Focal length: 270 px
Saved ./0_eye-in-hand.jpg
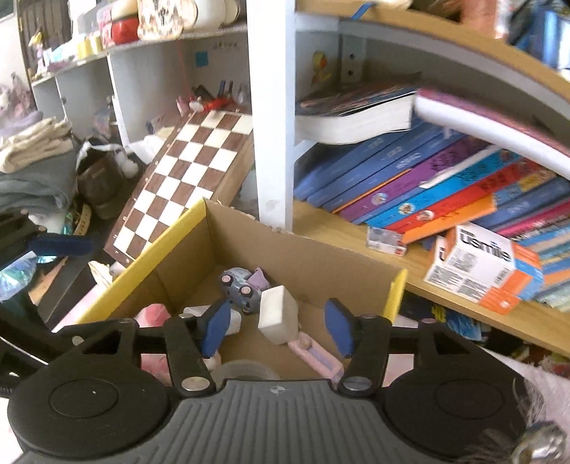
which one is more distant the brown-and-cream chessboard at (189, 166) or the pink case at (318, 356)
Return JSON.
{"answer": "brown-and-cream chessboard"}
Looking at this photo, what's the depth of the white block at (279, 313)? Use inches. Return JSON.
{"answer_in": 10.9}
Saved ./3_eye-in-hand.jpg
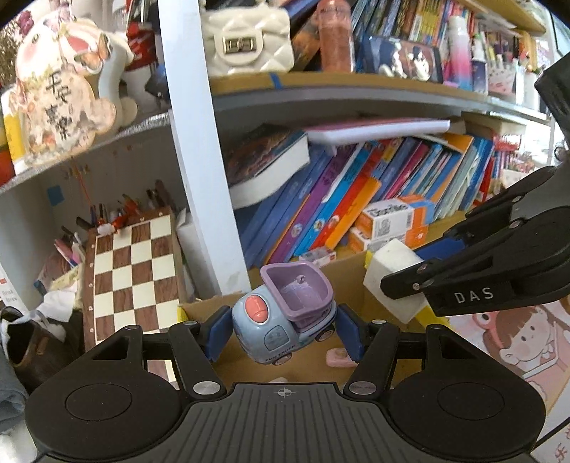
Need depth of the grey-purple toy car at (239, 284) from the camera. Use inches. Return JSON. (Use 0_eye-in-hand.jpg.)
{"answer_in": 12.4}
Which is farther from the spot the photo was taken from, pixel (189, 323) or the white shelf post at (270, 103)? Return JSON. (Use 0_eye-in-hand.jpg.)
{"answer": "white shelf post at (270, 103)"}
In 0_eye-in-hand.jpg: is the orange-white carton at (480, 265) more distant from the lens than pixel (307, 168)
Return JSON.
{"answer": false}
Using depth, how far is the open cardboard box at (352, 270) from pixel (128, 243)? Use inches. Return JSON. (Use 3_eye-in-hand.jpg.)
{"answer_in": 11.8}
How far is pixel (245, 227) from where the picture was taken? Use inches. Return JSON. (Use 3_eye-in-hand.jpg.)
{"answer_in": 15.7}
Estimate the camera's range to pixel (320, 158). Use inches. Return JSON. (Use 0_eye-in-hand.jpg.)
{"answer_in": 14.6}
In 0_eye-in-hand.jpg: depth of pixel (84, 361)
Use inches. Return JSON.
{"answer_in": 2.0}
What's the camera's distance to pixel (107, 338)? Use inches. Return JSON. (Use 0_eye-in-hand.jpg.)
{"answer_in": 2.7}
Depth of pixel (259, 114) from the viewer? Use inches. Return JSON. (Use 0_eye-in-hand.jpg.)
{"answer_in": 10.1}
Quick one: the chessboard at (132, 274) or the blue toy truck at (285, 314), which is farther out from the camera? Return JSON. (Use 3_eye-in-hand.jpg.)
{"answer": "chessboard"}
